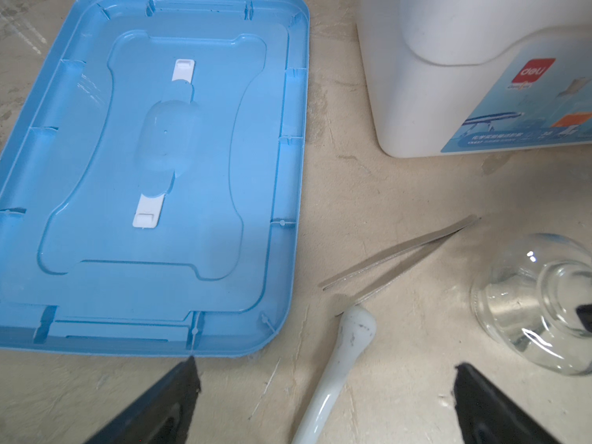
(1) Sliding the red square at [533, 70] straight sideways out of the frame, which way is the shorter trip, right or left?
Solution: right
(2) Which vertical edge of the picture, right or left, is nearest to the red square at [533, 70]?
Solution: right
